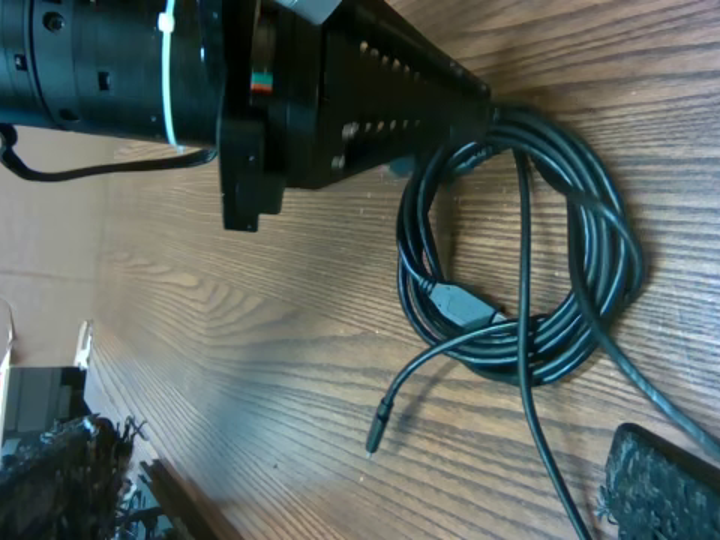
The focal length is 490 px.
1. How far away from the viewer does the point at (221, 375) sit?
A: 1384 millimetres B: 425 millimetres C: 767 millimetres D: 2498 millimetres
B
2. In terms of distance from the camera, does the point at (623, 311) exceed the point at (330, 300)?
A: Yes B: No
B
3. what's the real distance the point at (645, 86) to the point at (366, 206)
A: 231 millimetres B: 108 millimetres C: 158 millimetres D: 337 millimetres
C
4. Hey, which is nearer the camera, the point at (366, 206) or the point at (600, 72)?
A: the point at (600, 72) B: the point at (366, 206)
A
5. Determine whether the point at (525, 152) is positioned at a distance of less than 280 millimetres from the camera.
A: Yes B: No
A
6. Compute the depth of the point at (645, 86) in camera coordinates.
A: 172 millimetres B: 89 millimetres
A
